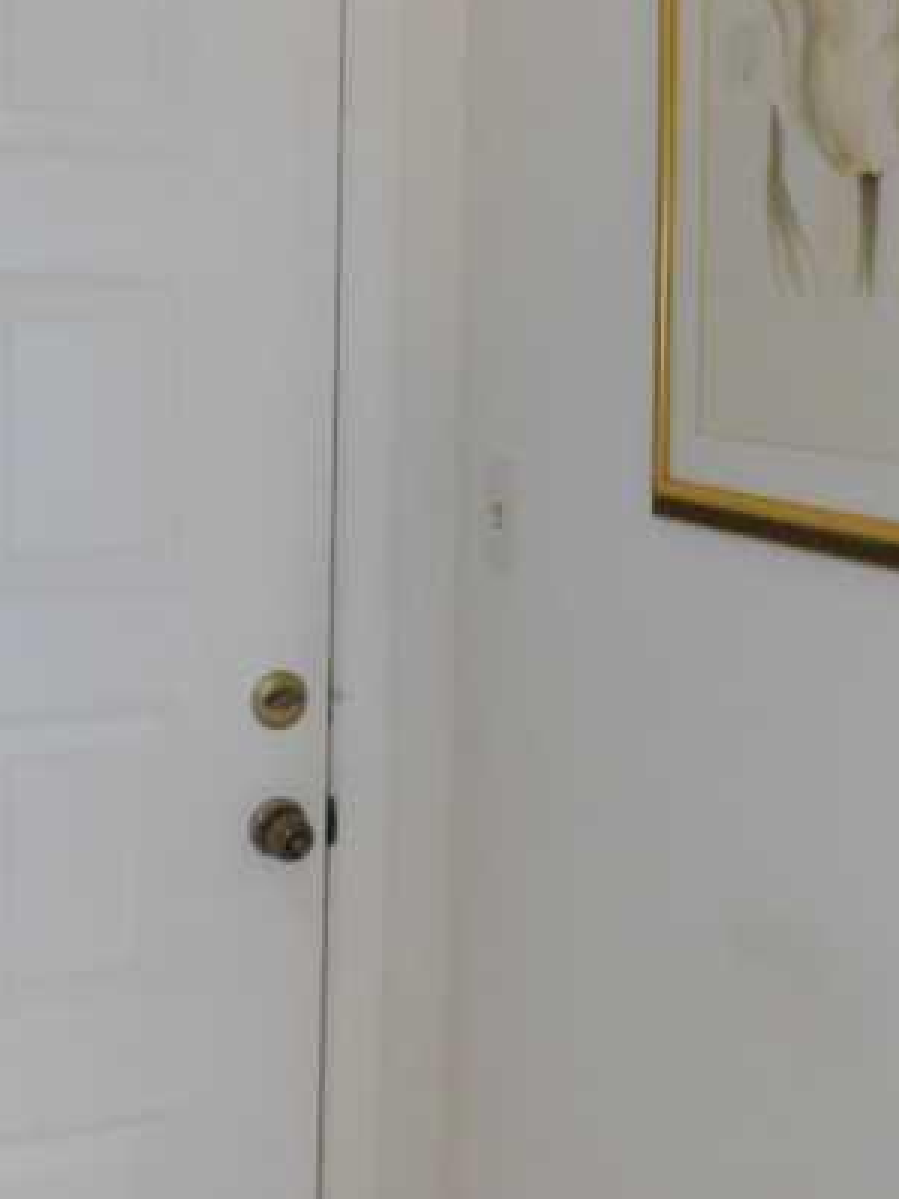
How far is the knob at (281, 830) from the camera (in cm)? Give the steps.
Endpoints: (245, 831), (317, 831)
Real size ~ 7.6 cm
Size in pixels = 317 - 245 = 72 px
Focal length ~ 1810 px
Depth = focal length * real size / size in pixels = 1810 * 7.6 / 72 = 191.1 cm
